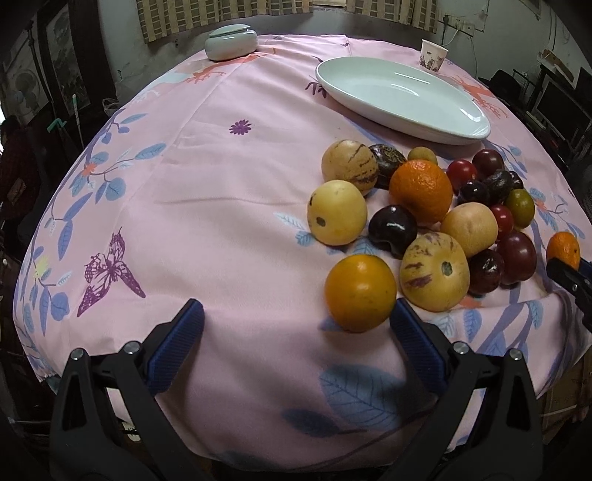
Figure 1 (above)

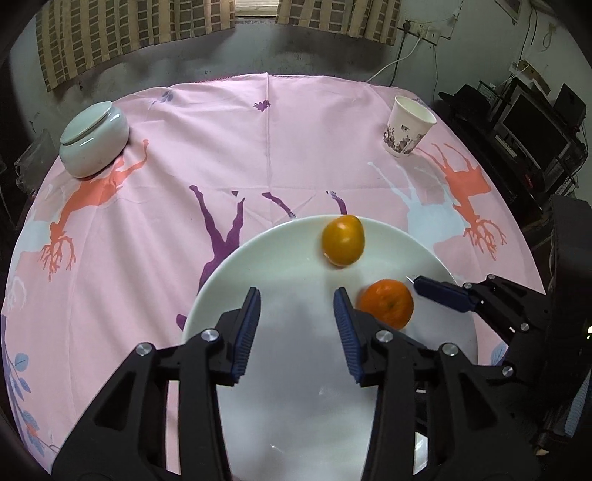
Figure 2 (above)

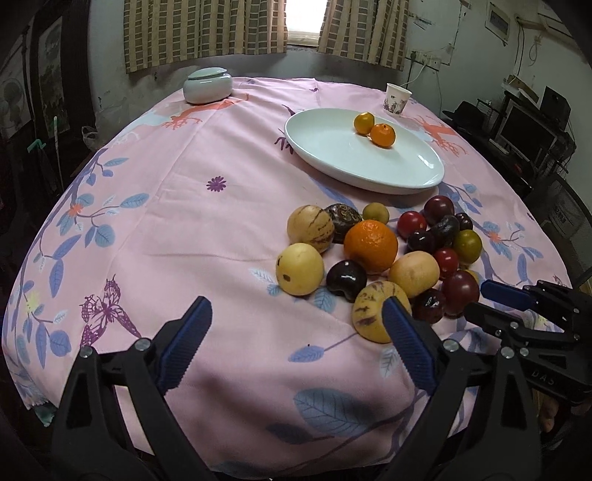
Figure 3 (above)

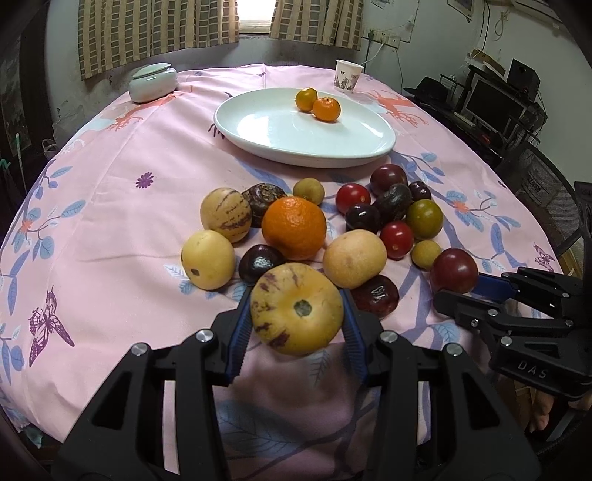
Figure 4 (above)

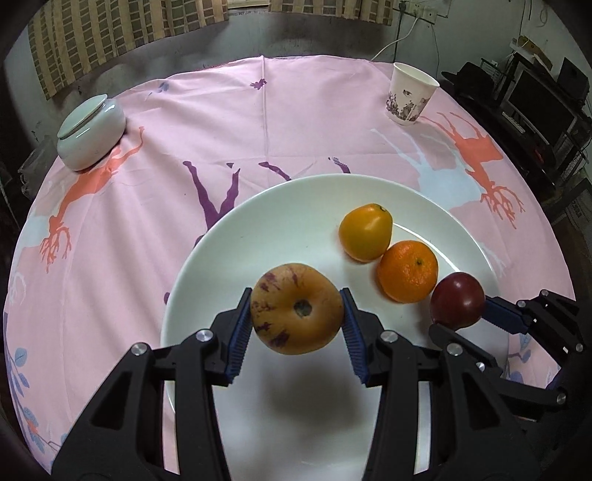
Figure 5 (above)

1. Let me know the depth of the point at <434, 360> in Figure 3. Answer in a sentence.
From where the picture was taken, the point at <434, 360> in Figure 3 is about 6.1 centimeters away.
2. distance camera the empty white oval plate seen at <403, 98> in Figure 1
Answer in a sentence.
The empty white oval plate seen at <403, 98> in Figure 1 has a depth from the camera of 26.2 centimeters.
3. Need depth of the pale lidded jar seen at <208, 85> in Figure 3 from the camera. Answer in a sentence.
The pale lidded jar seen at <208, 85> in Figure 3 lies at roughly 45.2 centimeters from the camera.
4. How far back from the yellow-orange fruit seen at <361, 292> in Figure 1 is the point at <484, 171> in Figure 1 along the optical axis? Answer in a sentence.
Relative to the camera, the point at <484, 171> in Figure 1 is deeper than the yellow-orange fruit seen at <361, 292> in Figure 1 by 7.0 centimeters.
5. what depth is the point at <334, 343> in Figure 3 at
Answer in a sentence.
The distance between the lens and the point at <334, 343> in Figure 3 is 14.7 centimeters.
